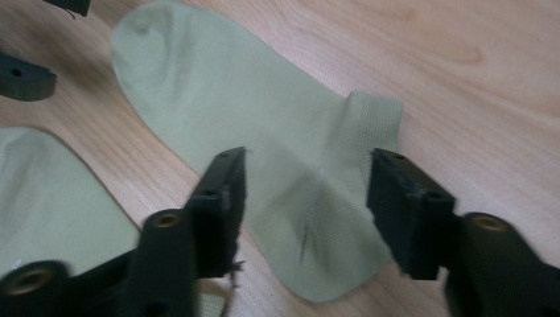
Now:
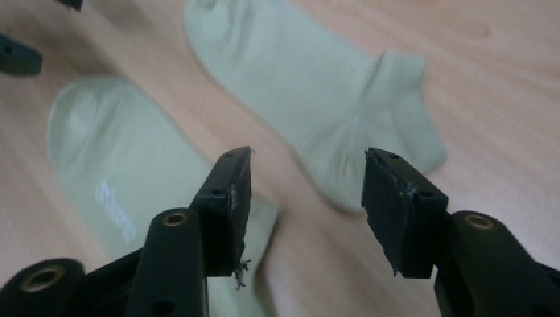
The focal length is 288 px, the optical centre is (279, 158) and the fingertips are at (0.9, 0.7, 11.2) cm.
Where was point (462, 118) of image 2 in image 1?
[449, 170]
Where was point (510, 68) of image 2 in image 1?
[506, 102]
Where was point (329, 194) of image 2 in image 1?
[285, 280]
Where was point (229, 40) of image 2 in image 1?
[165, 75]
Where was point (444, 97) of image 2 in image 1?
[428, 140]
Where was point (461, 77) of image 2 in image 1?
[448, 116]
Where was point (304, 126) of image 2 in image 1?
[256, 186]
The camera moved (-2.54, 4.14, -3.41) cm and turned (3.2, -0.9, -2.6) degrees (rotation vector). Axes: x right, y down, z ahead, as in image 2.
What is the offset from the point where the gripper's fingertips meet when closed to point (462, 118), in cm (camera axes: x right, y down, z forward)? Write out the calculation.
Match in image 1: (449, 170)
Lens distortion: small
Without the rotation = (449, 170) rotated by (-3.2, 0.9, 2.6) degrees = (455, 194)
Disparity in y = 194 - 118 = 76 px
Pixels from centre = 194 - 158 = 36 px
Depth = (focal length · move down - pixels from centre · move ahead) / disparity = (288 · 4.14 - 36 · (-3.41)) / 76 = (1192.32 - (-122.76)) / 76 = 1315.08 / 76 = 17.3 cm
Right of the camera ≈ 11.2 cm
Down from the camera ≈ -2.4 cm
Offset = (right, down, depth) - fingertips = (11.2, -2.4, 17.3) - (0.9, 0.7, 11.2) = (10.3, -3.1, 6.1) cm
Between the fingers? no
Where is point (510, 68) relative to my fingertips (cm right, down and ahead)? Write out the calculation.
Match in image 1: (506, 102)
Lens distortion: small
Without the rotation = (506, 102) rotated by (-3.2, 0.9, 2.6) degrees = (513, 128)
Disparity in y = 128 - 68 = 60 px
Pixels from centre = 128 - 158 = -30 px
Depth = (focal length · move down - pixels from centre · move ahead) / disparity = (288 · 4.14 - (-30) · (-3.41)) / 60 = (1192.32 - 102.3) / 60 = 1090.02 / 60 = 18.2 cm
Right of the camera ≈ 14.8 cm
Down from the camera ≈ -5.8 cm
Offset = (right, down, depth) - fingertips = (14.8, -5.8, 18.2) - (0.9, 0.7, 11.2) = (13.9, -6.5, 7.0) cm
Between the fingers? no
